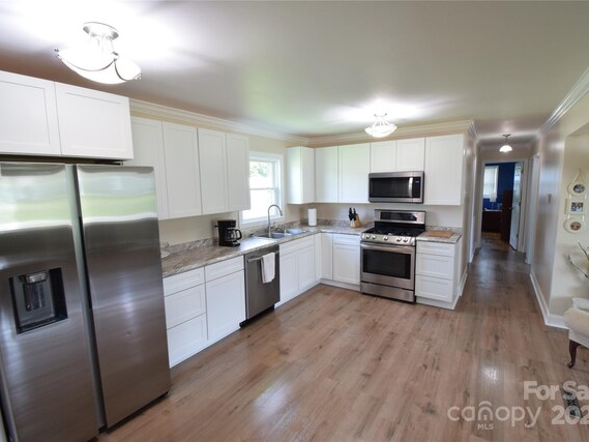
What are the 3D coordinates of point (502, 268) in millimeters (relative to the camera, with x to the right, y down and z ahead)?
(3891, 892, 5439)

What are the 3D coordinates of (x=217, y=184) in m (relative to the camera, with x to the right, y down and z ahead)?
(-0.86, -0.41, 3.33)

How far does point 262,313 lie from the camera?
372cm

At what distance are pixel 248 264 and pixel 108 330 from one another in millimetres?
1571

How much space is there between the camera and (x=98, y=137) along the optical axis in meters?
2.08

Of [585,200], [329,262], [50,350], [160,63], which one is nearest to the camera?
[50,350]

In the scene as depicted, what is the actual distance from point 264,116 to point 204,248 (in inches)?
67.2

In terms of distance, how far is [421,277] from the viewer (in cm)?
385

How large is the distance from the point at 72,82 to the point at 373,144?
11.6ft

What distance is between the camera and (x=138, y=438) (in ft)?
6.42

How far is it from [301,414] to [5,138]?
8.31ft

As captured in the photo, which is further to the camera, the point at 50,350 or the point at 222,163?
the point at 222,163

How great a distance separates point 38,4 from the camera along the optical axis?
4.34 feet

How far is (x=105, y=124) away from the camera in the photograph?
6.89 feet

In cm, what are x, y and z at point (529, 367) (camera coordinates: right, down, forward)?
(205, 128, 253)

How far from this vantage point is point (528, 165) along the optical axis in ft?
20.3

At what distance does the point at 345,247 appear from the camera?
446 centimetres

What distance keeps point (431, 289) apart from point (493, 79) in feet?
8.24

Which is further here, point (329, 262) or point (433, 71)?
point (329, 262)

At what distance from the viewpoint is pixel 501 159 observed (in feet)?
21.2

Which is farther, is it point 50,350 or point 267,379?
point 267,379

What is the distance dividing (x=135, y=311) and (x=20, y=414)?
720mm

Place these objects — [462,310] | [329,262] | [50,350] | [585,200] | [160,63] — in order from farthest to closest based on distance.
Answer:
1. [329,262]
2. [462,310]
3. [585,200]
4. [160,63]
5. [50,350]
